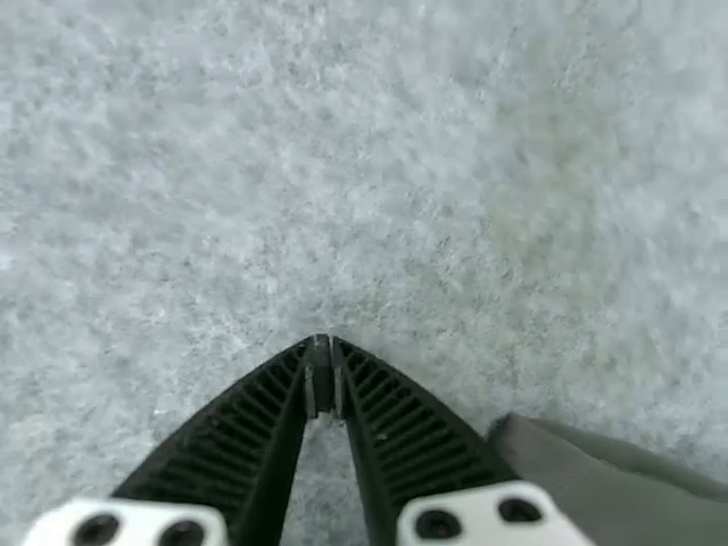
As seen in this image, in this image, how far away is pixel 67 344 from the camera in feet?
0.400

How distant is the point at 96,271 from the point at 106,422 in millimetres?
36

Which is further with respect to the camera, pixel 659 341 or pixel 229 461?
pixel 659 341

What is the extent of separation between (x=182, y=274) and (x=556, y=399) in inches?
4.28

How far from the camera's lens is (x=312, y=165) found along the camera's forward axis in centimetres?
13.0

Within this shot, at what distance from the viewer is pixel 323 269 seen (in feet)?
0.431

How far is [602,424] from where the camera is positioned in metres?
0.154

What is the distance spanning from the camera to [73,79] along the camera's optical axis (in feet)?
0.377

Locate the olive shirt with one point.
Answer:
(603, 479)

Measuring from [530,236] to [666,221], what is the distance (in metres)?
0.043

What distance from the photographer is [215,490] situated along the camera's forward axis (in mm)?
81

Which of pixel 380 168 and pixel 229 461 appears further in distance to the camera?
pixel 380 168

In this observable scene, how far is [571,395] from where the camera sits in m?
0.150

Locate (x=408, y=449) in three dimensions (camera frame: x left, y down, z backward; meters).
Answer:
(-0.010, 0.032, -0.090)

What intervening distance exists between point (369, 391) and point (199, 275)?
50 millimetres

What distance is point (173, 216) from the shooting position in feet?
0.406

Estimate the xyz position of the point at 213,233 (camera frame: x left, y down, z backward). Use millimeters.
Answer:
(34, -8, -126)

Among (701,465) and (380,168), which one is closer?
(380,168)
